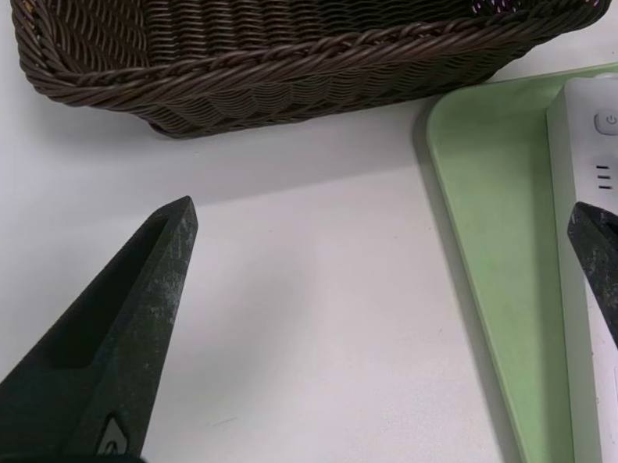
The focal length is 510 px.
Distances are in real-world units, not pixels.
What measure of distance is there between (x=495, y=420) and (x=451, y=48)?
19.3 cm

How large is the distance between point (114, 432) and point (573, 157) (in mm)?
281

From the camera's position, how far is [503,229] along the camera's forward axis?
29.8cm

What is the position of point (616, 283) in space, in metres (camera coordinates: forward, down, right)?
(0.098, 0.010, 0.063)

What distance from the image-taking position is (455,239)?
0.297 metres

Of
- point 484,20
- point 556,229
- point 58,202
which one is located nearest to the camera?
point 484,20

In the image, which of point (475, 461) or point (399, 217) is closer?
point (475, 461)

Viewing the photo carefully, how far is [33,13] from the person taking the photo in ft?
0.827

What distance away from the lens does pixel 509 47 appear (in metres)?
0.253

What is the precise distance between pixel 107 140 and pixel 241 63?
0.150 m

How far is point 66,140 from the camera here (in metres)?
0.347

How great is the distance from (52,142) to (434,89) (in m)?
0.257

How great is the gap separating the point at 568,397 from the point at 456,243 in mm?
104

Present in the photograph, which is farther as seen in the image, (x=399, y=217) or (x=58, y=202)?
(x=58, y=202)

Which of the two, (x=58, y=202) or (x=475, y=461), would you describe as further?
(x=58, y=202)

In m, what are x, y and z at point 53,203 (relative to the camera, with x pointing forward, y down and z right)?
(0.330, -0.018, -0.161)

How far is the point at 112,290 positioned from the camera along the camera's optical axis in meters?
0.091

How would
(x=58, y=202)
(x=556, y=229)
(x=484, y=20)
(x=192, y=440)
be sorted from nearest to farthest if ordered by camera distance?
1. (x=484, y=20)
2. (x=192, y=440)
3. (x=556, y=229)
4. (x=58, y=202)

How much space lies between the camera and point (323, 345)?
283 mm

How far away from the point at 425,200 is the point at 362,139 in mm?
59

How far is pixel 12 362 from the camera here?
0.961ft

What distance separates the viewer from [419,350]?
0.278 meters

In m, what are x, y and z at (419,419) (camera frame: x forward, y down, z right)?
(0.265, 0.100, 0.059)
